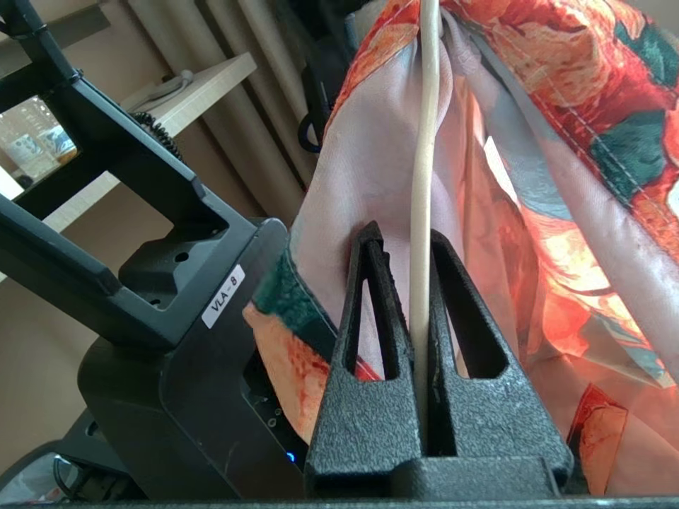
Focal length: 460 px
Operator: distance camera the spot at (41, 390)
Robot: I'd say 137.4 centimeters.
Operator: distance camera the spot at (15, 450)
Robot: I'd say 130.6 centimeters.
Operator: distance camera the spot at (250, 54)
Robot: I'd say 174.0 centimeters.
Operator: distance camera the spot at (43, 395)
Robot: I'd say 137.7 centimeters.
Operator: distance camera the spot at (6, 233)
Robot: I'd say 21.0 centimeters.
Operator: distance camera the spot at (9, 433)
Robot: I'd say 130.5 centimeters.
